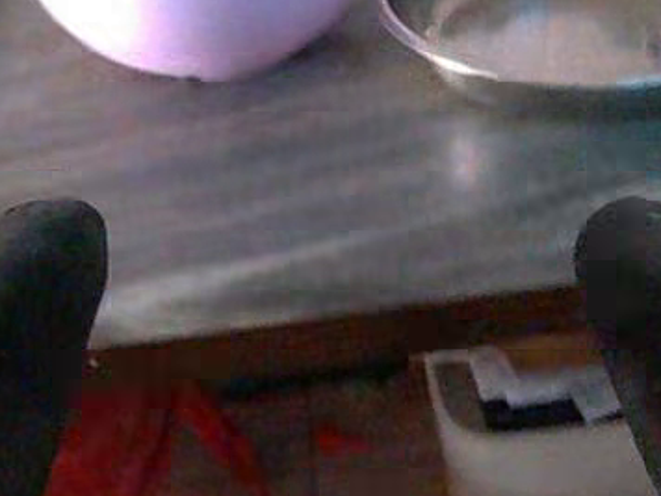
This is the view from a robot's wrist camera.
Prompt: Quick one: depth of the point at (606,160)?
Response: ~21.6 cm

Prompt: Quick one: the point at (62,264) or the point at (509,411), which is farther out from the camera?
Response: the point at (509,411)

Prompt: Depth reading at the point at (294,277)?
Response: ~20.4 cm

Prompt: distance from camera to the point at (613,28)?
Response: ~25.7 cm

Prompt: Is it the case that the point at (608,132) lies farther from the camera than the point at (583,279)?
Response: yes

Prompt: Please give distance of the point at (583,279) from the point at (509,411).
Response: ~63.7 cm

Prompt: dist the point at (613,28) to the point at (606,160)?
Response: ~6.7 cm

